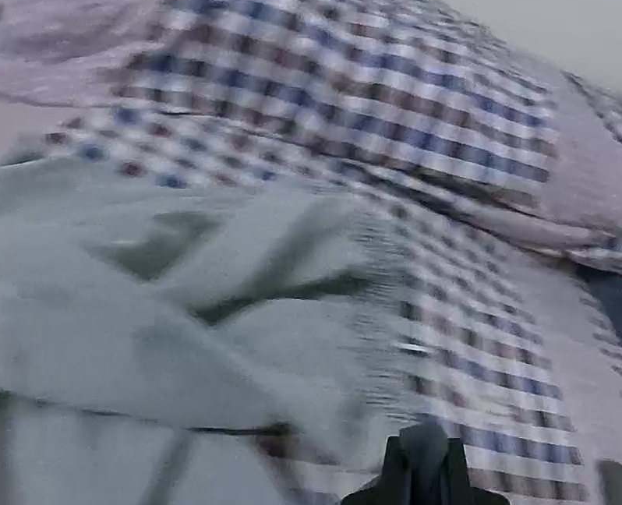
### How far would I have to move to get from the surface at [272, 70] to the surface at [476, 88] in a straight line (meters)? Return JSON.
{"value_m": 0.305}

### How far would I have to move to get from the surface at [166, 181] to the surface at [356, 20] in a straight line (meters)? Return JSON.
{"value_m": 0.346}

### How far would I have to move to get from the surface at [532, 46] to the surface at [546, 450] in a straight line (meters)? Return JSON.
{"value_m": 0.967}

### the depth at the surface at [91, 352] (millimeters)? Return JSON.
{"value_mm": 284}

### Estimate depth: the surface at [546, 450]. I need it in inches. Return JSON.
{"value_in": 19.1}

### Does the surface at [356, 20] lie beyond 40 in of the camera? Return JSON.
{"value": false}

